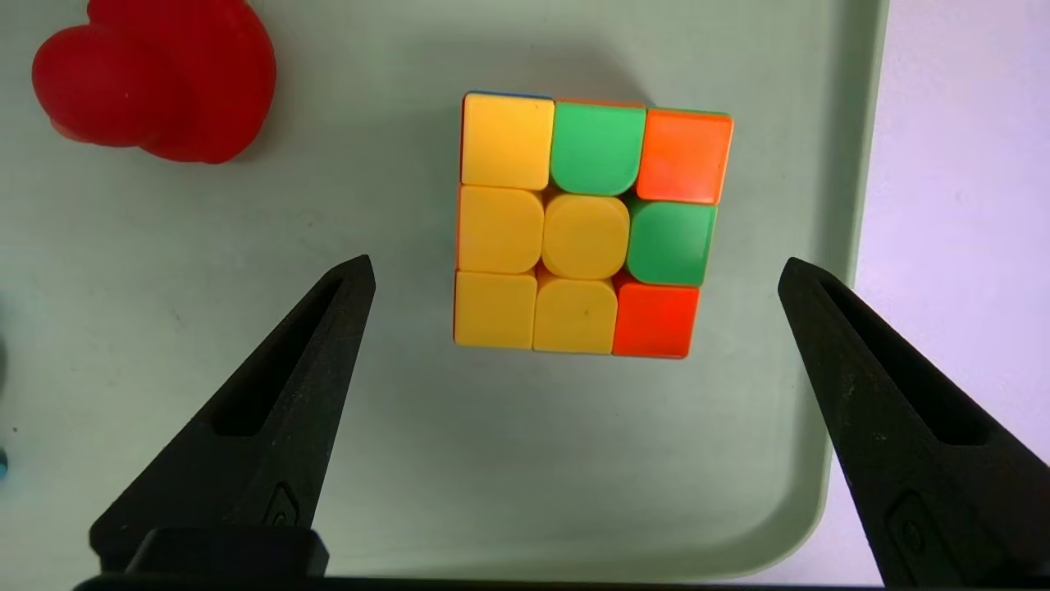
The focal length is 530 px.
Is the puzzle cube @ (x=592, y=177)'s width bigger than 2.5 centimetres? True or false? True.
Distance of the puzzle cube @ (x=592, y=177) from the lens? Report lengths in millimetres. About 110 millimetres.
